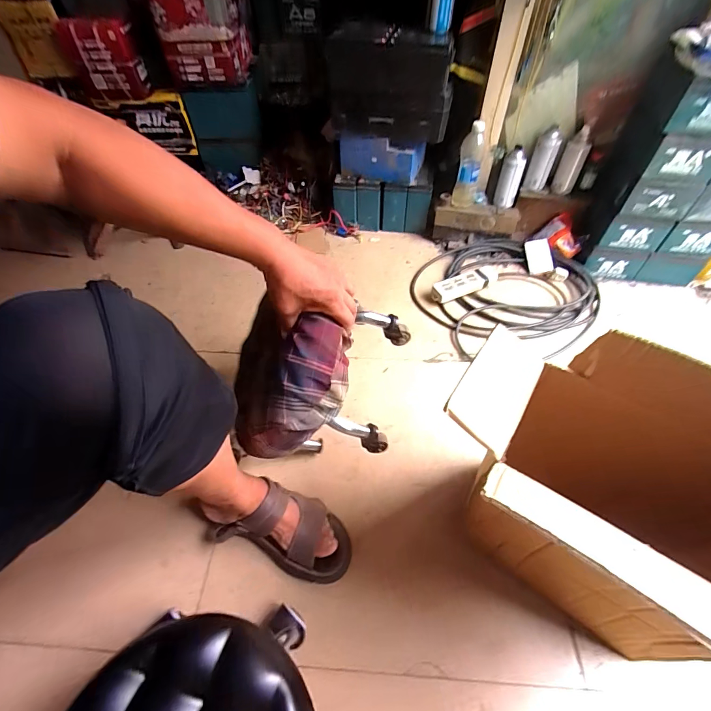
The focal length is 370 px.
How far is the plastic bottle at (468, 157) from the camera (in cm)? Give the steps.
Opposite edges: (478, 119), (461, 207)
Real size ≈ 25.8 cm
Apparent size = √((478 - 461)² + (207 - 119)²) = 90 px
Distance from the camera = focal length × real size / apparent size = 370 × 25.8 / 90 = 106.1 cm
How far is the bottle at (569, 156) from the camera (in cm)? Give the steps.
Opposite edges: (588, 124), (557, 195)
Real size ≈ 22.7 cm
Apparent size = √((588 - 557)² + (195 - 124)²) = 77 px
Distance from the camera = focal length × real size / apparent size = 370 × 22.7 / 77 = 109.1 cm
